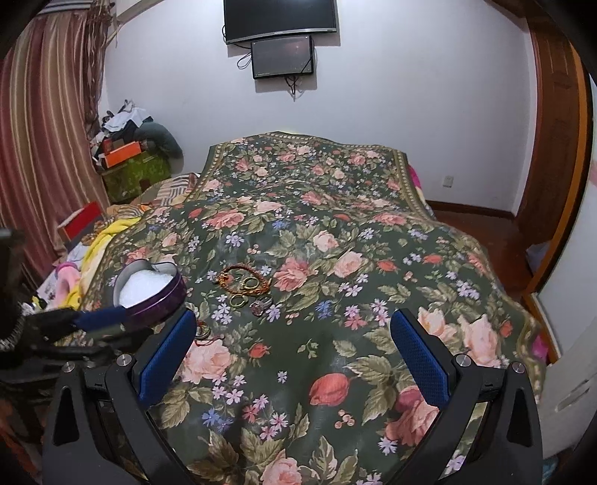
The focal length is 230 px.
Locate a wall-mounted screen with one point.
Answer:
[282,16]

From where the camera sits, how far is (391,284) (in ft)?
0.64

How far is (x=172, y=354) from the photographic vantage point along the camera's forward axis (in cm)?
7.9

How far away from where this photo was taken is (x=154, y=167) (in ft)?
4.91

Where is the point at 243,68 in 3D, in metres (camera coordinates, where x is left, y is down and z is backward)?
(0.322, -1.227, -1.212)

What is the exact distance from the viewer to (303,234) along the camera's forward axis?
0.32 m

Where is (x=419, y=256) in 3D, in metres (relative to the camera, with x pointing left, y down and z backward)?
(-0.144, 0.011, -0.231)

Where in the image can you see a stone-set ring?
(261, 307)

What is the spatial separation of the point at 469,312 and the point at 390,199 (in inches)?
21.65

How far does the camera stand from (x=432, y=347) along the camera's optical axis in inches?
2.81

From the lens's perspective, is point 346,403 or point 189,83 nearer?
point 346,403

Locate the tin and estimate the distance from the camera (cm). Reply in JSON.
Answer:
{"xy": [153, 294], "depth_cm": 23.5}

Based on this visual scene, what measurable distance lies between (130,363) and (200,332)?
0.18 m

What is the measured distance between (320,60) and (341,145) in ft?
2.73

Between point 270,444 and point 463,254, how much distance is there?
30.0 centimetres

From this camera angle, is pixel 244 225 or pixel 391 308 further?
pixel 244 225

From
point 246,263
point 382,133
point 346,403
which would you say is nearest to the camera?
point 346,403

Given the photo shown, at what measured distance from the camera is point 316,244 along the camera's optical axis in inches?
12.20

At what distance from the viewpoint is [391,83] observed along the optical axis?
44.18 inches

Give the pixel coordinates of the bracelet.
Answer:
[243,280]

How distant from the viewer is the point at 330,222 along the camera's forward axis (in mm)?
335
